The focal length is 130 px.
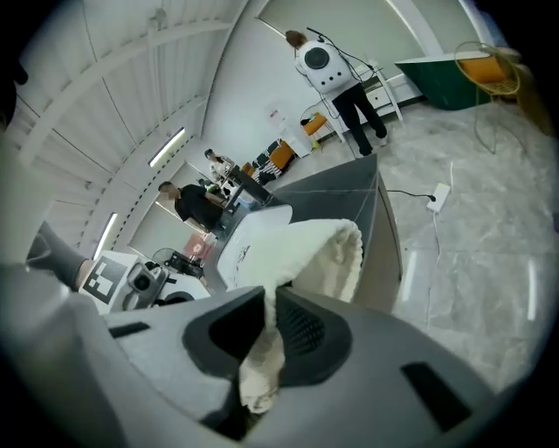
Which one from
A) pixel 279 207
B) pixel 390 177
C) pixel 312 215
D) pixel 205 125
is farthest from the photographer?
pixel 205 125

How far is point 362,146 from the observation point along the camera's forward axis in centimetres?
116.0

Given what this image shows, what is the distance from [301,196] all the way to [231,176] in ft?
0.878

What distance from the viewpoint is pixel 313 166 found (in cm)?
212.6

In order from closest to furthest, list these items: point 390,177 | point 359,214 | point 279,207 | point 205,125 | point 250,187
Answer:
1. point 359,214
2. point 279,207
3. point 250,187
4. point 390,177
5. point 205,125

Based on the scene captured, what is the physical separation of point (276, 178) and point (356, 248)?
3.257 meters

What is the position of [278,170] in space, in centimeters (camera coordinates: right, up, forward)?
(15.1, 120.6, 288.7)

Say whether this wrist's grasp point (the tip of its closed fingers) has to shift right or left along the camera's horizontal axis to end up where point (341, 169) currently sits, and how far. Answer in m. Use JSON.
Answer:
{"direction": "right", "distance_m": 0.171}

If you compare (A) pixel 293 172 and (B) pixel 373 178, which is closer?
(B) pixel 373 178

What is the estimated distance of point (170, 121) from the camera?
2033 mm

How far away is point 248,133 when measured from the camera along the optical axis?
3.083 meters

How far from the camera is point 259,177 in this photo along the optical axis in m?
3.460

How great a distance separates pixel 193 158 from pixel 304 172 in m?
3.888

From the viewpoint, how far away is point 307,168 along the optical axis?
2.267m

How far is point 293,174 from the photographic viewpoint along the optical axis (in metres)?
2.575

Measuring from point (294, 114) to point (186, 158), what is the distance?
3.729 metres

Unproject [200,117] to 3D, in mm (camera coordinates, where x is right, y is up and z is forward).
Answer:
(-2034, 3015, 2904)

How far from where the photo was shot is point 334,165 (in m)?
1.671

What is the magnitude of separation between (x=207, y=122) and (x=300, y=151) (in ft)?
9.953

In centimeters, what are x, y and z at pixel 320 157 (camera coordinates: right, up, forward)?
(86.5, 117.4, 212.7)

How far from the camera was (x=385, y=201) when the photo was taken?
242mm

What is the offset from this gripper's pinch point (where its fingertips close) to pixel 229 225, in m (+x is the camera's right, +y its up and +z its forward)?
(-0.262, 0.038, 0.710)

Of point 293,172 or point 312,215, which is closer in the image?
point 312,215

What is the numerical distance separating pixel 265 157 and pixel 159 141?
2798 mm

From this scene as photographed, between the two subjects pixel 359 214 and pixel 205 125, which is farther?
pixel 205 125

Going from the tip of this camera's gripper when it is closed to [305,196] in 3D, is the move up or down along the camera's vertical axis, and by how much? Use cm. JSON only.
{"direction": "up", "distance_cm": 12.2}

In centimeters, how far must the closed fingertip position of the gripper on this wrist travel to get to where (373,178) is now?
24.5
